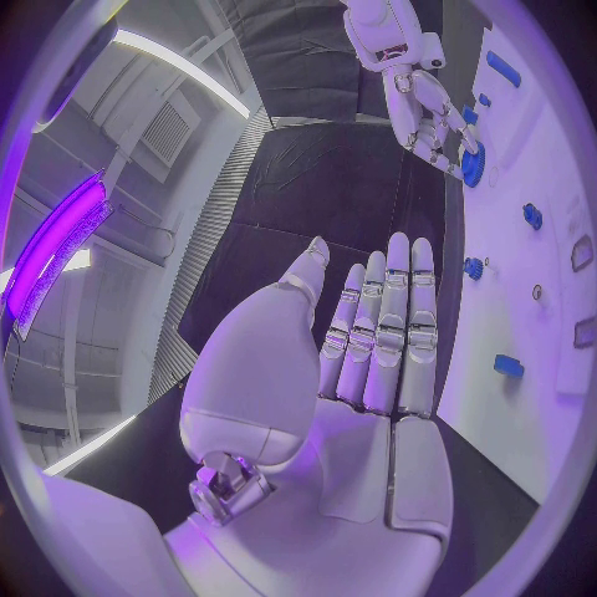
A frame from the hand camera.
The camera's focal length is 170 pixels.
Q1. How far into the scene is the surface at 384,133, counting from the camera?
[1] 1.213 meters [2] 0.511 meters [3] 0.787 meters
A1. 3

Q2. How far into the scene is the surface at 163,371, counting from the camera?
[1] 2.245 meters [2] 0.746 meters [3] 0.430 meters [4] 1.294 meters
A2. 4

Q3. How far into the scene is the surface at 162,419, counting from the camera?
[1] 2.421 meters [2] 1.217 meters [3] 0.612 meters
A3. 3

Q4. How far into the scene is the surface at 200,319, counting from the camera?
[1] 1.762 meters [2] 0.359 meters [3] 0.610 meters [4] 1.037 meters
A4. 4

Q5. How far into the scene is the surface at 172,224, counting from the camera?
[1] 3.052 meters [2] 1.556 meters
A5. 2

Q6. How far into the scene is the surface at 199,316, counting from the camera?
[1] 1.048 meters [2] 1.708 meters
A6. 1

